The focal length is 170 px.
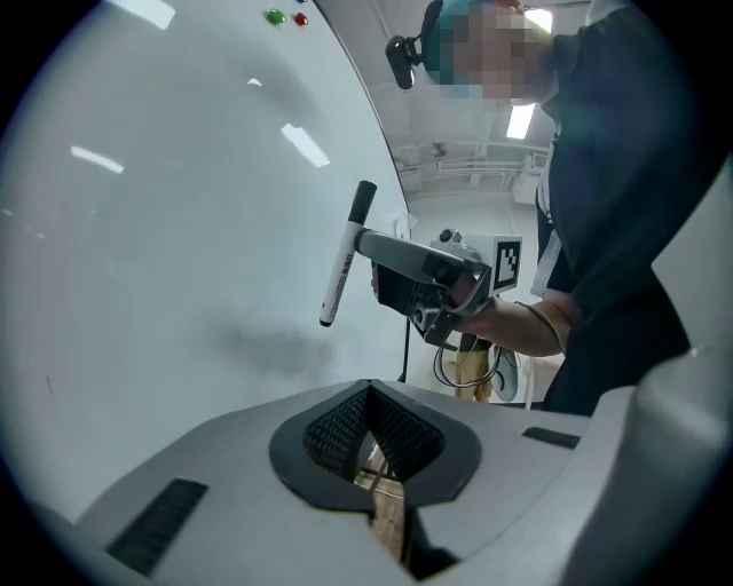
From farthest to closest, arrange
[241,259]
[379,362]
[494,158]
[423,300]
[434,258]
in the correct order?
[494,158] > [379,362] > [423,300] > [434,258] > [241,259]

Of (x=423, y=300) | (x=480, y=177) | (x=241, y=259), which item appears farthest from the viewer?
(x=480, y=177)

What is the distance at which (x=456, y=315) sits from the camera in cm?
18.8

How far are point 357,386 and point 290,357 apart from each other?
0.12 metres

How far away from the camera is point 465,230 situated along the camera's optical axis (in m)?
2.26

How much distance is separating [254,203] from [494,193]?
3344mm

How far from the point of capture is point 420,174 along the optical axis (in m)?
2.10

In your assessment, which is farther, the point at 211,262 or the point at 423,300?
the point at 423,300

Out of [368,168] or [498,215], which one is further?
[498,215]

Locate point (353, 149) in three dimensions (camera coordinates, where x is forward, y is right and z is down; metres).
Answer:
(0.292, -0.026, -0.296)

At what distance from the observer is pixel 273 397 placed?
0.497ft

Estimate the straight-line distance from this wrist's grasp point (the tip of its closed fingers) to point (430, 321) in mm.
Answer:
106

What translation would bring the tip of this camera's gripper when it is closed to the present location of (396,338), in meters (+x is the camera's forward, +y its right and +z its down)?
(0.592, 0.119, 0.131)

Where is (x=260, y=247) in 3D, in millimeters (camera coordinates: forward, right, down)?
(141, -97, -43)

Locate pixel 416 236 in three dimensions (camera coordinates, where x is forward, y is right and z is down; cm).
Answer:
(249.5, 75.9, -87.9)

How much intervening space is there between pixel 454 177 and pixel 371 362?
113.01 inches

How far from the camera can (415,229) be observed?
2525 mm

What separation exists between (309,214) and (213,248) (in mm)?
126

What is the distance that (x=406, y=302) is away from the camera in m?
0.21

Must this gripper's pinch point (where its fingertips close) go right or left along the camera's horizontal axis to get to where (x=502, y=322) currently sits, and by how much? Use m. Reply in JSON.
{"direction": "right", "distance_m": 0.179}

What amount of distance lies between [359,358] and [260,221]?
12.24 inches

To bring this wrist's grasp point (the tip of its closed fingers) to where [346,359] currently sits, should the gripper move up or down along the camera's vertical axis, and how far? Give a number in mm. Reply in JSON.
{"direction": "down", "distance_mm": 67}

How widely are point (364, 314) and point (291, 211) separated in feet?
0.86

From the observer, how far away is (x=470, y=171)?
1.91 metres

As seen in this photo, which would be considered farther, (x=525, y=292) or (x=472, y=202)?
(x=472, y=202)

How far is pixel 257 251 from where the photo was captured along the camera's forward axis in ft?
0.45

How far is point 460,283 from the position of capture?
0.17 m
